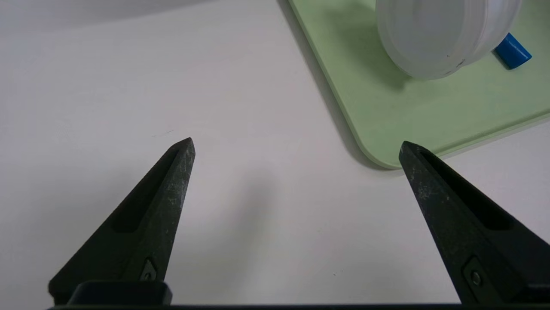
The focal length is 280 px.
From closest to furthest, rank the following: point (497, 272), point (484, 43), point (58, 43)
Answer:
point (497, 272) → point (484, 43) → point (58, 43)

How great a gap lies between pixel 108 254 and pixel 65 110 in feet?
0.714

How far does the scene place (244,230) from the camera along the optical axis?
0.208 meters

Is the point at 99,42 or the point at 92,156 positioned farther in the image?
the point at 99,42

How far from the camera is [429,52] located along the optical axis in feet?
0.755

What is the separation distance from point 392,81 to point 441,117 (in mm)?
56

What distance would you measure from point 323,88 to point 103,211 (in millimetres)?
209

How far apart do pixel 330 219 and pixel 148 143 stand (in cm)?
15.9

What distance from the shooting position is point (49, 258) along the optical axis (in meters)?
0.191

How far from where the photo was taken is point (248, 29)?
0.273m

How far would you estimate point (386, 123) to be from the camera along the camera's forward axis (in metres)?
0.248

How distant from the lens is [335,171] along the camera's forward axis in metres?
0.231

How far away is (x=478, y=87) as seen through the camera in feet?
0.890

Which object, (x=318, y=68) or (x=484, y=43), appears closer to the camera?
(x=484, y=43)

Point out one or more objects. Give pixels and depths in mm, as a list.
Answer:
- tape roll [442,34]: 212 mm

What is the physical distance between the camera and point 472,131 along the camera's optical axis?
0.254 m

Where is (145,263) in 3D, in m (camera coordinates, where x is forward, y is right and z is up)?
(0.075, -0.035, -0.029)

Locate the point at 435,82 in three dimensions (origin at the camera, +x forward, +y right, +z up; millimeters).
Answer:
(269, 157, 73)
